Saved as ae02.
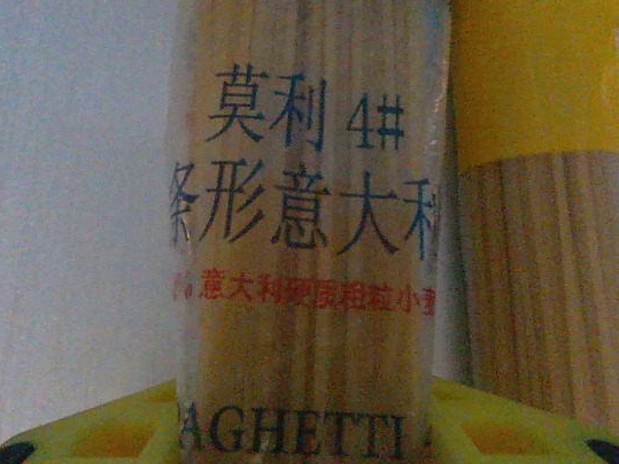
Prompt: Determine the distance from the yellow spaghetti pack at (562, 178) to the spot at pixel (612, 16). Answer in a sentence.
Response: Measured point to point, the yellow spaghetti pack at (562, 178) and the spot at pixel (612, 16) are 5.3 cm apart.

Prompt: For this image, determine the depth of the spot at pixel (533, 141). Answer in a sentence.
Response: The distance from the camera to the spot at pixel (533, 141) is 11.6 cm.

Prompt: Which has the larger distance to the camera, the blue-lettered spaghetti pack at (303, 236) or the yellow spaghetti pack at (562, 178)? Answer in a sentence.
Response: Of the two, the blue-lettered spaghetti pack at (303, 236) and the yellow spaghetti pack at (562, 178), the farther is the yellow spaghetti pack.

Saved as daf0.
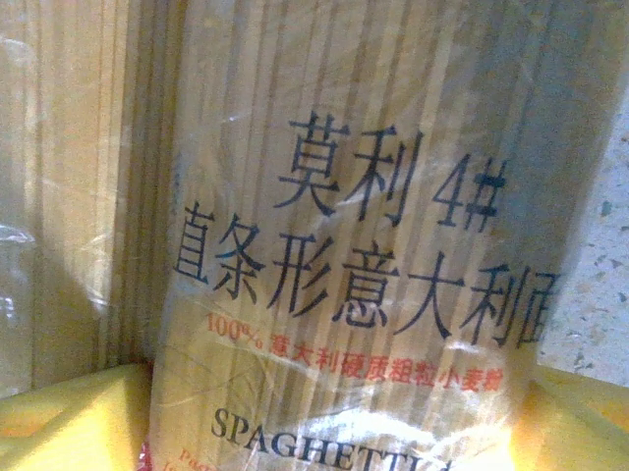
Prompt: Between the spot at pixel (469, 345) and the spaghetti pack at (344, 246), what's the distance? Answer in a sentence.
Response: Between the spot at pixel (469, 345) and the spaghetti pack at (344, 246), the distance is 2.8 cm.

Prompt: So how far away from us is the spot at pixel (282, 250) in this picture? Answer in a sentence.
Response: Seen from the camera, the spot at pixel (282, 250) lies at a depth of 6.2 cm.

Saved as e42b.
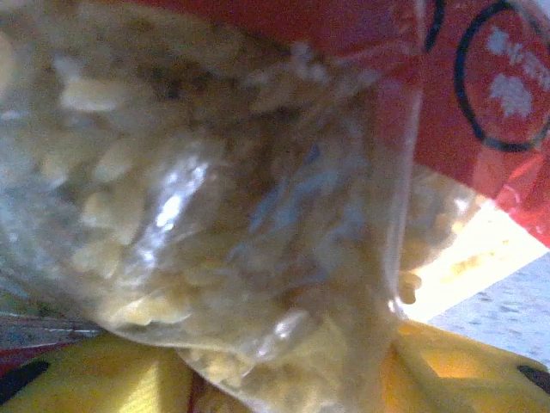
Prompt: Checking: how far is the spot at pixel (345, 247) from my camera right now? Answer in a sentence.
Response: The camera sees the spot at pixel (345, 247) at a depth of 6.2 cm.

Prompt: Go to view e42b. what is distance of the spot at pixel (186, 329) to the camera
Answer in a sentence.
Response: The photo places the spot at pixel (186, 329) at a depth of 6.3 cm.

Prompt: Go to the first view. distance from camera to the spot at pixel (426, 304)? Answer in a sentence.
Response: The distance between the camera and the spot at pixel (426, 304) comes out to 7.2 cm.

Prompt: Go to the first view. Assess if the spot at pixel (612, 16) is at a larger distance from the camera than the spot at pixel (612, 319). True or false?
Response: true

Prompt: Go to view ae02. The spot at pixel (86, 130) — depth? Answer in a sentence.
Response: The distance from the camera to the spot at pixel (86, 130) is 11.3 cm.

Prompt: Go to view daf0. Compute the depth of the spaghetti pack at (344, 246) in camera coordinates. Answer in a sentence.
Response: The spaghetti pack at (344, 246) lies at roughly 6.1 cm from the camera.

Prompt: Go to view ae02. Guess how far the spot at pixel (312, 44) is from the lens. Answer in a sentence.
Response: The distance between the lens and the spot at pixel (312, 44) is 7.3 cm.

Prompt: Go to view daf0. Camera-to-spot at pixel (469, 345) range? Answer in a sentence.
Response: From where the picture was taken, the spot at pixel (469, 345) is about 6.5 cm away.

